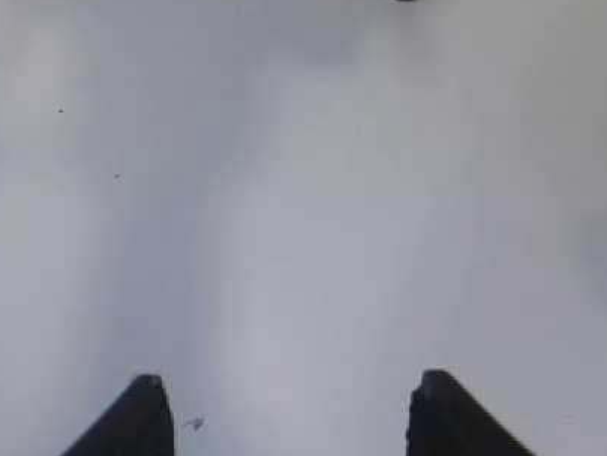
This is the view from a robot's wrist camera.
What's the distance from my viewpoint to the point at (293, 311)?
1. 1.041 metres
2. 0.570 metres
3. 0.312 metres
Answer:
3
From the camera, how far is the point at (239, 93)?
1. 0.544 metres
2. 0.300 metres
Answer:
2
From the camera, how far is the point at (339, 450)?
1. 0.136 metres
2. 0.209 metres
3. 0.320 metres
4. 0.490 metres
Answer:
3
Distance of the point at (173, 218) from the lens?
1. 0.303 metres
2. 0.481 metres
Answer:
1
In this picture, how far from the camera is the point at (513, 104)?
1. 0.310 metres
2. 0.541 metres
Answer:
1
I want to know how far the point at (418, 149) is from the camera.
1. 0.309 metres
2. 0.495 metres
3. 1.270 metres
4. 0.793 metres
Answer:
1
